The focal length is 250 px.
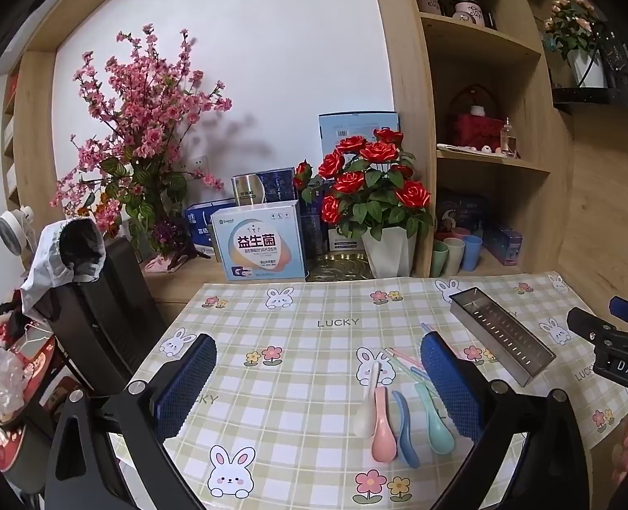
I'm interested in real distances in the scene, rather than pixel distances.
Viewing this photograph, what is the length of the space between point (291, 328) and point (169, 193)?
0.873 m

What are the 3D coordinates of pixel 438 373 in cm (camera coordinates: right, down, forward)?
(5.3, 5.0, 9.0)

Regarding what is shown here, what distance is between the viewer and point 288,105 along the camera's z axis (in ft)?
2.725

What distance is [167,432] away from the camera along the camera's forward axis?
0.198 feet

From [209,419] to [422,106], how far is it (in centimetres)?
80.5

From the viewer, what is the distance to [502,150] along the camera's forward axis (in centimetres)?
56.4

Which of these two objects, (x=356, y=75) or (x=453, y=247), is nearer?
(x=453, y=247)

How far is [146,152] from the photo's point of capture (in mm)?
682

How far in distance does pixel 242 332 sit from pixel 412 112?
731 mm

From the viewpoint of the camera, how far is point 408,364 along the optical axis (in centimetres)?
41.8

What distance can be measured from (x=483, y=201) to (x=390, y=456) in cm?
92.8

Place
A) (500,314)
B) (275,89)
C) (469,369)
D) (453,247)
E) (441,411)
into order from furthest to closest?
(275,89) > (453,247) > (500,314) > (441,411) > (469,369)

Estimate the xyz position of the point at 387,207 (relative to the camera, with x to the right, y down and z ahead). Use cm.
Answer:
(16.7, -10.8, 55.2)

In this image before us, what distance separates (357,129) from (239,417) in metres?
0.865

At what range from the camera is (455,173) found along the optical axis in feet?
2.781

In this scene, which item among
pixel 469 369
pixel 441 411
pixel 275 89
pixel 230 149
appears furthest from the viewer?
pixel 230 149

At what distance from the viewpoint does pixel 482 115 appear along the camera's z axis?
24.69 inches

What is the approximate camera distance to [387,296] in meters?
0.626

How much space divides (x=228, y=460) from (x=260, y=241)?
608 mm

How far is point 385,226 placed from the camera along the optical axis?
611mm

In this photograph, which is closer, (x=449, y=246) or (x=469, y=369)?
(x=469, y=369)

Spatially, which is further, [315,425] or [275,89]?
[275,89]

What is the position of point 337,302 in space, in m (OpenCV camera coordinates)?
(0.060, 0.119, 0.628)
